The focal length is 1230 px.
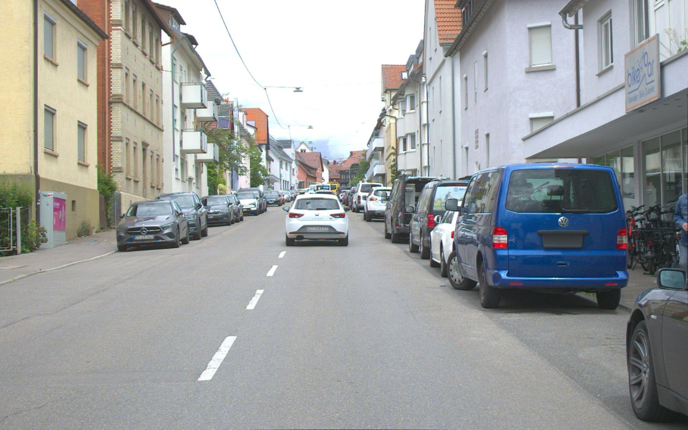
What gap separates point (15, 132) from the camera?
36.3 meters

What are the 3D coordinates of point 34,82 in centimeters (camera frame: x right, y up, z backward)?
(-910, 375, -3634)

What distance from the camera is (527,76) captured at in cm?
4061

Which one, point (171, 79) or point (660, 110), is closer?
point (660, 110)

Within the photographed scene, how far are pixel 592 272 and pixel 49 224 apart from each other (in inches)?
942

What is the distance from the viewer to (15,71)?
36.3 metres

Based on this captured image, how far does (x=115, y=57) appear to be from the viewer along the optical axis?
2066 inches

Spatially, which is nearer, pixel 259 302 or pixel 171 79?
pixel 259 302

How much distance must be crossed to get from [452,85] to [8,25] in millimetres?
29526

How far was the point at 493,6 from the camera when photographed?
1651 inches

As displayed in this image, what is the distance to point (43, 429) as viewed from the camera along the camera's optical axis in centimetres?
787

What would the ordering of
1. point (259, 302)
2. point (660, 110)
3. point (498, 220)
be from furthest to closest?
1. point (660, 110)
2. point (259, 302)
3. point (498, 220)

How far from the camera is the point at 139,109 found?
5472 cm

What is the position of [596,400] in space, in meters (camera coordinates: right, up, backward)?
(1.88, -1.39, -9.08)

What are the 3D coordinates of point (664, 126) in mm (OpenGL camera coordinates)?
(5904, 1533, -22488)

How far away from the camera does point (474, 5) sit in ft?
170

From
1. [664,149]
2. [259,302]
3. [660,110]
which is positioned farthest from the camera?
[664,149]

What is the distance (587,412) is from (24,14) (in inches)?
1209

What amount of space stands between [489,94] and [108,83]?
48.4 feet

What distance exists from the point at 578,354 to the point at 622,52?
16877 mm

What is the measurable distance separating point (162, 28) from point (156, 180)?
818 centimetres

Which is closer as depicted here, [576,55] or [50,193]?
[50,193]

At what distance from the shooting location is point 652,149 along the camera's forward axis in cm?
2533
